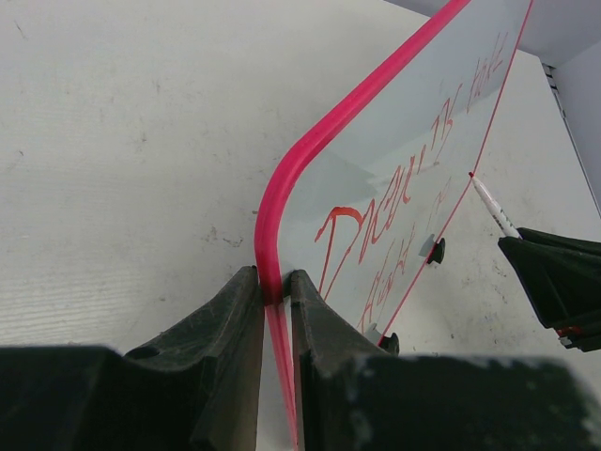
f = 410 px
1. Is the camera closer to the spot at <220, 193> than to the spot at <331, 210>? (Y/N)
N
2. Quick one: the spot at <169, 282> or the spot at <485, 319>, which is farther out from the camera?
the spot at <485, 319>
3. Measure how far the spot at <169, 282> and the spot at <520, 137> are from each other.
roughly 25.5 in
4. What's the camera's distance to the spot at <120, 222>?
roughly 13.0 in
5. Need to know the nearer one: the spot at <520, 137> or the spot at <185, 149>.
the spot at <185, 149>
